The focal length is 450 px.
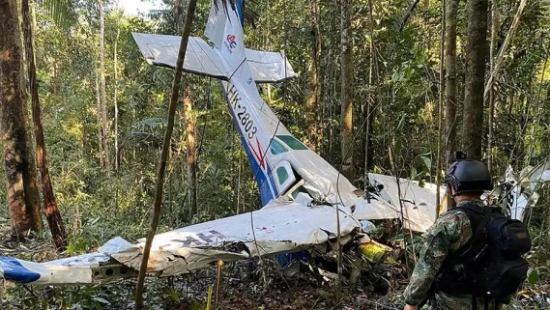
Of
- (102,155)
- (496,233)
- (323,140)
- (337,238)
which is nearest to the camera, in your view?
(496,233)

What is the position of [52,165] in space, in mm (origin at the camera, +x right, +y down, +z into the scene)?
(-7342, 351, 14938)

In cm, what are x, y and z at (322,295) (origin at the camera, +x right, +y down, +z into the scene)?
(53, 158, 513)

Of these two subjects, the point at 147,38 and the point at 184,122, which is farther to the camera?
the point at 184,122

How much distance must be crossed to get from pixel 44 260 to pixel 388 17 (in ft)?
29.1

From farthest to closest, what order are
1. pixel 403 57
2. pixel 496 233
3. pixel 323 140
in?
1. pixel 323 140
2. pixel 403 57
3. pixel 496 233

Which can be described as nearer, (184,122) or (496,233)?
(496,233)

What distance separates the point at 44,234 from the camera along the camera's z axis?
778 cm

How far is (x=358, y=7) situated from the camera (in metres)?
11.2

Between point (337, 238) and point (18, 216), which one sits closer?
point (337, 238)

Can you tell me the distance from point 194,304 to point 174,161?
32.2ft

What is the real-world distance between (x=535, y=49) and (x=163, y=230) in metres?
7.40

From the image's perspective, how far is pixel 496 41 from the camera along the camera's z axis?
708 centimetres

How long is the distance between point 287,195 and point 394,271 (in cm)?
198

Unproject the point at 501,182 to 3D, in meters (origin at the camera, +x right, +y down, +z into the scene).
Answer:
(2.83, 0.34, 5.70)

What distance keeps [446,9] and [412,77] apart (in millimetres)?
735

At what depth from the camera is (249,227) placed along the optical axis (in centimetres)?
545

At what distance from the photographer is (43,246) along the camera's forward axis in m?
7.03

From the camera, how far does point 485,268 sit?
8.07ft

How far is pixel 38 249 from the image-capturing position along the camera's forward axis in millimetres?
6915

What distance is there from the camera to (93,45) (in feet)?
72.2

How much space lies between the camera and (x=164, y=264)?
4140mm

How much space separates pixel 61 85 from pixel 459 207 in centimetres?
2160
